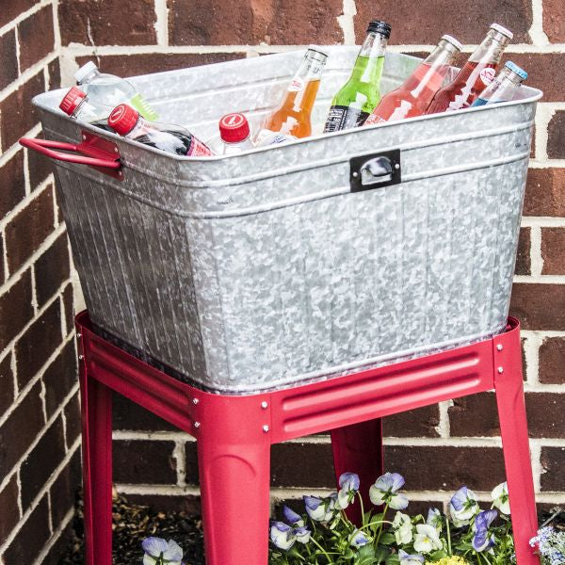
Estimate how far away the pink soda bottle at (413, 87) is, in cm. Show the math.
Edge pixels: (452, 36), (365, 126)
True size ≈ 13.0 cm
Size in pixels = √((452 − 365)² + (126 − 36)²) = 125 px
Focal length ≈ 2400 px
Distance = focal length × true size / size in pixels = 2400 × 13.0 / 125 = 249.6 cm
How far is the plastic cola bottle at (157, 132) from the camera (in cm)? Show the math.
Edge pixels: (110, 112), (210, 155)
True size ≈ 10.8 cm
Size in pixels = √((210 − 110)² + (155 − 112)²) = 109 px
Distance = focal length × true size / size in pixels = 2400 × 10.8 / 109 = 237.8 cm
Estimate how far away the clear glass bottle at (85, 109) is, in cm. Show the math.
Edge pixels: (62, 98), (111, 131)
True size ≈ 6.0 cm
Size in pixels = √((111 − 62)² + (131 − 98)²) = 59 px
Distance = focal length × true size / size in pixels = 2400 × 6.0 / 59 = 244.1 cm
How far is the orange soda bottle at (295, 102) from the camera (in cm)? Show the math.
Edge pixels: (318, 46), (258, 146)
True size ≈ 12.2 cm
Size in pixels = √((318 − 258)² + (146 − 46)²) = 117 px
Distance = focal length × true size / size in pixels = 2400 × 12.2 / 117 = 250.3 cm
